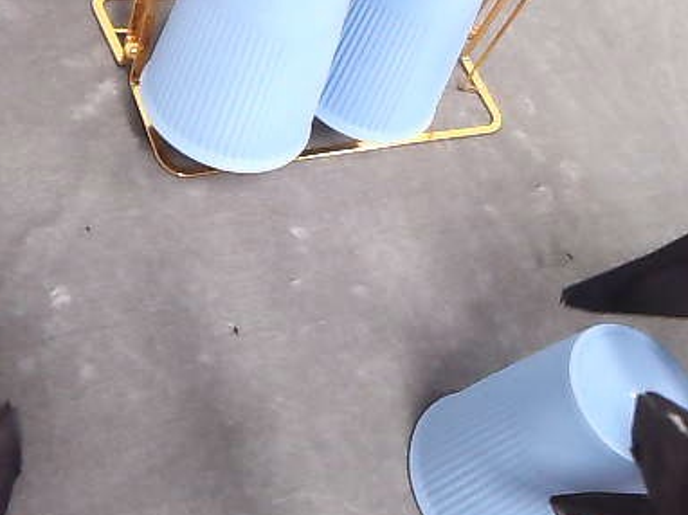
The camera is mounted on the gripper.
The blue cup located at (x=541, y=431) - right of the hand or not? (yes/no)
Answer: Yes
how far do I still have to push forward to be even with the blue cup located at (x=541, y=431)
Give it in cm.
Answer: 15.0 centimeters
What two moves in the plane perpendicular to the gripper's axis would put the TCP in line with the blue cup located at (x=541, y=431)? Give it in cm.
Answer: Right: 7.7 centimeters, down: 10.4 centimeters
